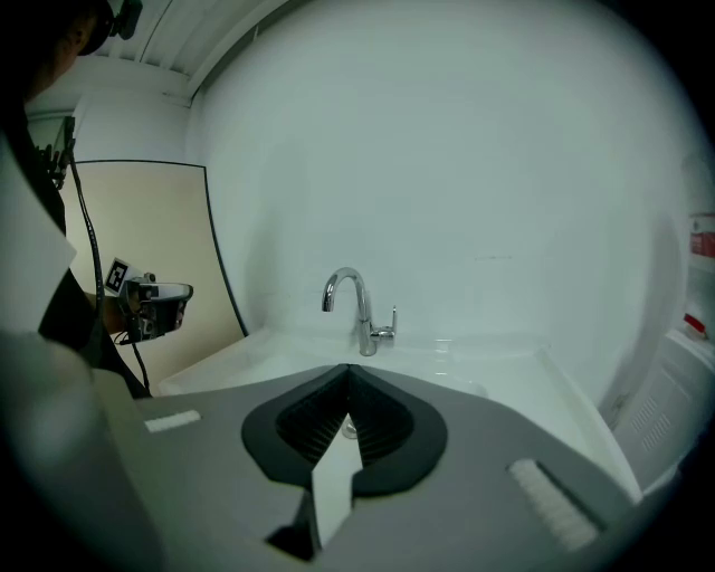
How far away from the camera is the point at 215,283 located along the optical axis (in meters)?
0.760

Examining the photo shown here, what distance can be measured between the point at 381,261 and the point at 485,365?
1.340 ft

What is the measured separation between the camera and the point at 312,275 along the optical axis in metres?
0.580

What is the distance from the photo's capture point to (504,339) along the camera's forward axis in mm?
373

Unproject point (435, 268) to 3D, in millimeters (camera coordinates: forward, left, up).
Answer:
(420, -214, 38)

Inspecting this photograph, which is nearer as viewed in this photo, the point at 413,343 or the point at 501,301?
the point at 501,301

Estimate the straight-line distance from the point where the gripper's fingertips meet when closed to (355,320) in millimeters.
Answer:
449

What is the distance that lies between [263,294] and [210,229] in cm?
54.6

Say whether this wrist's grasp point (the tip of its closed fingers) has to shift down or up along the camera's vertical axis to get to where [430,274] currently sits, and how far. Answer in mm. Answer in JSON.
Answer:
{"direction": "up", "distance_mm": 77}

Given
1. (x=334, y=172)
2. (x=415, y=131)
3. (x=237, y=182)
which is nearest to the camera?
(x=415, y=131)

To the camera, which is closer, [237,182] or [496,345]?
[496,345]

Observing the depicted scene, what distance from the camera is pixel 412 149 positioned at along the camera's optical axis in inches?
14.46

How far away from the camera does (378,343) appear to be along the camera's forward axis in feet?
1.646

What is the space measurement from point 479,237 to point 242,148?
3.381ft

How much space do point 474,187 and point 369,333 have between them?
0.477 metres

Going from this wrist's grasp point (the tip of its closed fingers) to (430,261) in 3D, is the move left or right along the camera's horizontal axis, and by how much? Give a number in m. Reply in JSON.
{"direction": "right", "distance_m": 0.209}

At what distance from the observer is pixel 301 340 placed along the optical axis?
0.611m

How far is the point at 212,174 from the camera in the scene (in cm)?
72.7

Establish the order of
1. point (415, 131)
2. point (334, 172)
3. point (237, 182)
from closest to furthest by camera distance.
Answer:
1. point (415, 131)
2. point (334, 172)
3. point (237, 182)

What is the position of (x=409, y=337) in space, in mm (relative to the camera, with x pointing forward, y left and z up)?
(487, -169, -167)

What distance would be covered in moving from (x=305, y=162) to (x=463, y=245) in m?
0.555

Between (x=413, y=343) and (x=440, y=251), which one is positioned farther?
(x=413, y=343)

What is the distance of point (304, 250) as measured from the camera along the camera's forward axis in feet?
1.873

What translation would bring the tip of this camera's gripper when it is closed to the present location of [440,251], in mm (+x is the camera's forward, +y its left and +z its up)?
(298, -231, 134)

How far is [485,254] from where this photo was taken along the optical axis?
1.181 ft

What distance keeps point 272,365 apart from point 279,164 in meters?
0.716

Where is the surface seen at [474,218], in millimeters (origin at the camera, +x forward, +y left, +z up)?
(353, -299, 161)
